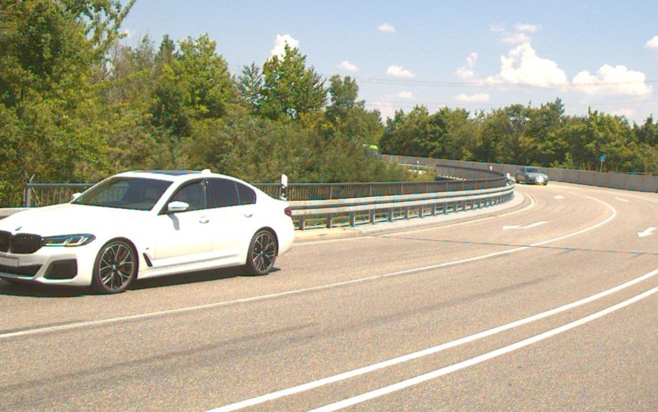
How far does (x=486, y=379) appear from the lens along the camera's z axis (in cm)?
793

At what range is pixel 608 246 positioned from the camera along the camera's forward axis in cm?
2280

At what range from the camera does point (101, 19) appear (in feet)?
91.4

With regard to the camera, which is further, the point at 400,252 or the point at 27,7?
the point at 27,7

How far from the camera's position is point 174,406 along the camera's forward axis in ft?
22.8

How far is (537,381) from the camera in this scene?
25.9ft

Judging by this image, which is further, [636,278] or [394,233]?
[394,233]

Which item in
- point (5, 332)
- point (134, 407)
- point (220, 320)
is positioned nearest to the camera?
point (134, 407)

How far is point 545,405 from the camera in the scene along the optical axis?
705 centimetres

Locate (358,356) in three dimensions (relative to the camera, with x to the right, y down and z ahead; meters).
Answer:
(0.27, 1.25, 8.93)

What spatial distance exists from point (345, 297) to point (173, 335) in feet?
11.9

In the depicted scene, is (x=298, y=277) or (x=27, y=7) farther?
(x=27, y=7)

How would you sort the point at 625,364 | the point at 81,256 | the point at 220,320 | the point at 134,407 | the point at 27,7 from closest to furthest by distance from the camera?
the point at 134,407 < the point at 625,364 < the point at 220,320 < the point at 81,256 < the point at 27,7

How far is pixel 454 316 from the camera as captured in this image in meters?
11.6

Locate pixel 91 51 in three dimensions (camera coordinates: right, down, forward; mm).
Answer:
(-6370, -3974, 27916)

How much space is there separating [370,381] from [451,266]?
10143mm

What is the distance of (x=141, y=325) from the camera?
1069cm

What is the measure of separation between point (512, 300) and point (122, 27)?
18.6 meters

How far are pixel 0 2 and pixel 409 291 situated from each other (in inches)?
622

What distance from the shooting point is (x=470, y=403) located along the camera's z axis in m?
7.12

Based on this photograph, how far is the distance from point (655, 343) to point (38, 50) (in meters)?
18.5

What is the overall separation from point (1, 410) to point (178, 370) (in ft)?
5.41

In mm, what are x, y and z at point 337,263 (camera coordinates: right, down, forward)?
(146, 943, 17727)
